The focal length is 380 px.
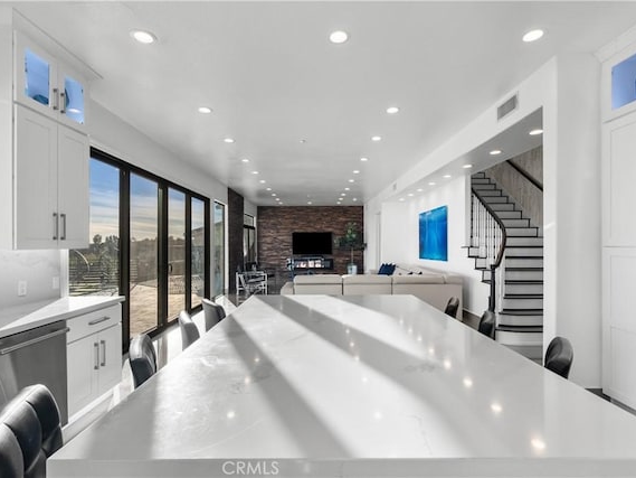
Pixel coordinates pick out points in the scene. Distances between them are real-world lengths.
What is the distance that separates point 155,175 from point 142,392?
4.95 metres

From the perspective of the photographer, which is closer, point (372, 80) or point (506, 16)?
point (506, 16)

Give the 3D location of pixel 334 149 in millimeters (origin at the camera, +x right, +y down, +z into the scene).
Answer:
(250, -1343, 5677)

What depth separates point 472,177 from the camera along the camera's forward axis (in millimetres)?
8399

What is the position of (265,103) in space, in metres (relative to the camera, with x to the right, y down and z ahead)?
(-0.53, -1.36, 3.80)

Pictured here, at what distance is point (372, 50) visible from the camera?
2.76m

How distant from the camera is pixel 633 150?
2678 millimetres

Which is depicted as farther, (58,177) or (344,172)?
(344,172)

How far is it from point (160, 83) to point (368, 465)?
3469mm

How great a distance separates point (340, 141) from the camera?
5243 mm

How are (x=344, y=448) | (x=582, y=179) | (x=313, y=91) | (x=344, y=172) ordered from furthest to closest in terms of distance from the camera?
(x=344, y=172), (x=313, y=91), (x=582, y=179), (x=344, y=448)

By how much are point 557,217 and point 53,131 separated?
3818mm

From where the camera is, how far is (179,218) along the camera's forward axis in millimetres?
6454

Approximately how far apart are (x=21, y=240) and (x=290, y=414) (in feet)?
8.10

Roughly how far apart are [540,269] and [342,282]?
302cm

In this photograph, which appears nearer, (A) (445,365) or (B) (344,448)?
(B) (344,448)

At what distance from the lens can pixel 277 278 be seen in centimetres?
1364

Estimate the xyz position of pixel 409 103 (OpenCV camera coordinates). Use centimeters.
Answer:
(92, -137, 382)

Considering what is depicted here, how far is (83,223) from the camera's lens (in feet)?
10.0

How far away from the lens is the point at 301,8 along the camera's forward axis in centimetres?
227

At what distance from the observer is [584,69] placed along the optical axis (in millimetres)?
2943

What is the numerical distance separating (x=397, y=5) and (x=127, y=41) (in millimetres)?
1827

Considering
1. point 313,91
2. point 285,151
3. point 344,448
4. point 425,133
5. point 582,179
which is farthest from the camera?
point 285,151
